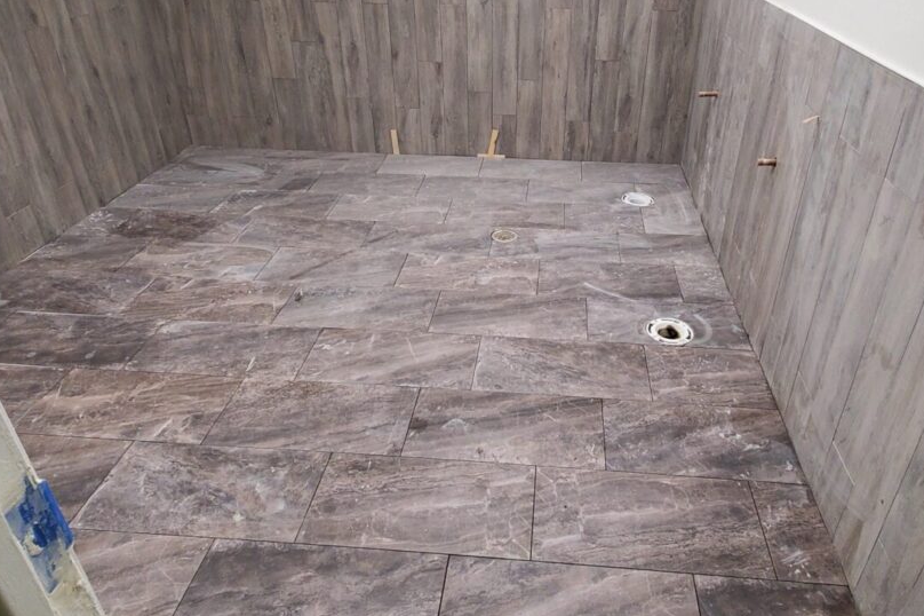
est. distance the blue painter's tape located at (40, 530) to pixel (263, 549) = 111cm
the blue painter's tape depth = 79cm
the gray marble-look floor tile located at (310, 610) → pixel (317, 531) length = 20cm
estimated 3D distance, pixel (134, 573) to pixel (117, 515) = 19cm
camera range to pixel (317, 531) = 186cm
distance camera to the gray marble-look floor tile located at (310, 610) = 170cm
